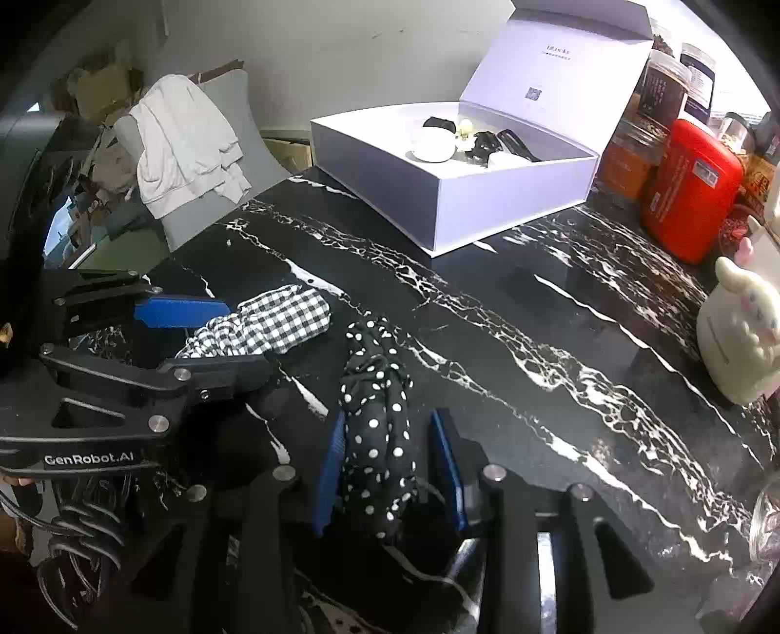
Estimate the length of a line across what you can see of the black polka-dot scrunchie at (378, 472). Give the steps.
True size ≈ 2.4 cm
Edge pixels: (345, 425), (410, 425)
Size in pixels = 410 − 345 = 65 px
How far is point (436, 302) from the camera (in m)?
0.174
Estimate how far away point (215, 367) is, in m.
0.111
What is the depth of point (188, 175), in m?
0.596
